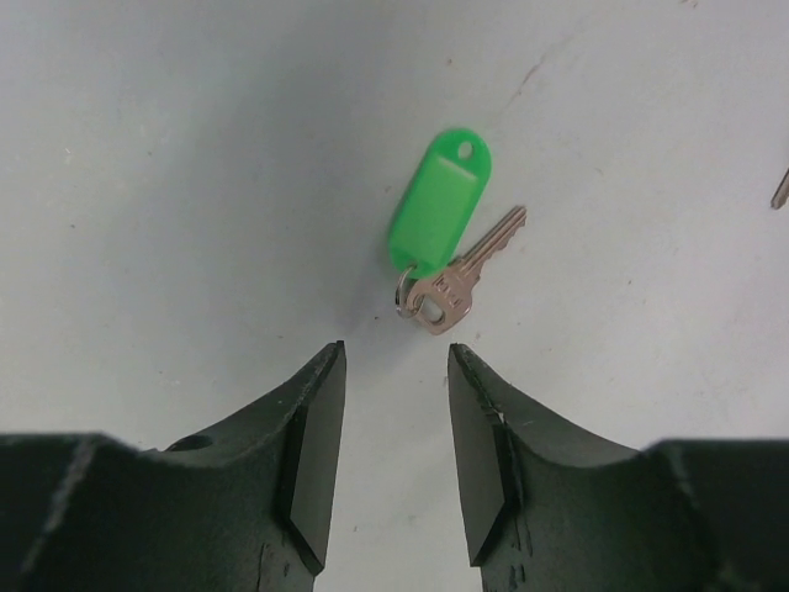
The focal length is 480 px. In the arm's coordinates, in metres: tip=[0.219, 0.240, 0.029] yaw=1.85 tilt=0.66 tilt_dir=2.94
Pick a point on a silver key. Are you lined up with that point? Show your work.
Silver key: pixel (448, 289)
Where the gripper would land if it went straight down: (379, 334)
Error right in the image ≈ 0.025 m
Error up in the image ≈ 0.014 m
Image right, in the arm's axes = (cos(yaw), sin(yaw)) = (cos(1.85), sin(1.85)) = (-0.276, 0.961)
Image up, in the arm's axes = (-sin(yaw), cos(yaw)) = (-0.961, -0.276)
Move = error right · image right + error up · image up = 0.025 · (-0.276, 0.961) + 0.014 · (-0.961, -0.276) = (-0.020, 0.020) m
Target = tip + move = (0.219, 0.240) + (-0.020, 0.020) = (0.199, 0.260) m
Distance to move = √((-0.020)² + 0.020²) = 0.028 m
Lined up (within 0.02 m)? 0.028 ≥ 0.02, so no
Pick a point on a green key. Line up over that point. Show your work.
Green key: pixel (450, 179)
Where the gripper would land if it went straight down: (379, 334)
Error right in the image ≈ 0.023 m
Error up in the image ≈ 0.052 m
Image right, in the arm's axes = (cos(yaw), sin(yaw)) = (cos(1.85), sin(1.85)) = (-0.276, 0.961)
Image up, in the arm's axes = (-sin(yaw), cos(yaw)) = (-0.961, -0.276)
Move = error right · image right + error up · image up = 0.023 · (-0.276, 0.961) + 0.052 · (-0.961, -0.276) = (-0.056, 0.008) m
Target = tip + move = (0.219, 0.240) + (-0.056, 0.008) = (0.163, 0.248) m
Distance to move = √((-0.056)² + 0.008²) = 0.057 m
Lined up to begin with (within 0.02 m)? 0.057 ≥ 0.02, so no
